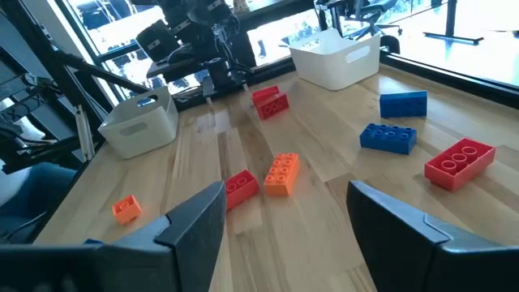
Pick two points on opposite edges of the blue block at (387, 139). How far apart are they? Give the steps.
Physical size ≈ 3.4 cm
Opposite edges: (386, 150), (389, 126)
Size in pixels = √((389 - 386)² + (150 - 126)²) = 24 px
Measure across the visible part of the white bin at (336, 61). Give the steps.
Physical size ≈ 20.0 cm
Opposite edges: (296, 71), (380, 44)
Size in pixels = √((380 - 296)² + (71 - 44)²) = 88 px
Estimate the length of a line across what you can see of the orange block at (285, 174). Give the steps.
Physical size ≈ 3.7 cm
Opposite edges: (269, 169), (295, 178)
Size in pixels = √((295 - 269)² + (178 - 169)²) = 28 px
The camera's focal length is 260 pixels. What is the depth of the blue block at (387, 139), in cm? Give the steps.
Distance = focal length × physical size / size in pixels = 260 × 3.4 / 24 = 36.8 cm
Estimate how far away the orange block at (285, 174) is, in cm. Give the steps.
Distance = focal length × physical size / size in pixels = 260 × 3.7 / 28 = 34.4 cm
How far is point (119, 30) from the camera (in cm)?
192.4
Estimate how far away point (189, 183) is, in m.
0.421
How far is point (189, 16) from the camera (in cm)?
50.3
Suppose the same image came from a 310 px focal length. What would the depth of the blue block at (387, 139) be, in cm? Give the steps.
Distance = focal length × physical size / size in pixels = 310 × 3.4 / 24 = 43.9 cm
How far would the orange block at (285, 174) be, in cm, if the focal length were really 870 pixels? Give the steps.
Distance = focal length × physical size / size in pixels = 870 × 3.7 / 28 = 115.0 cm
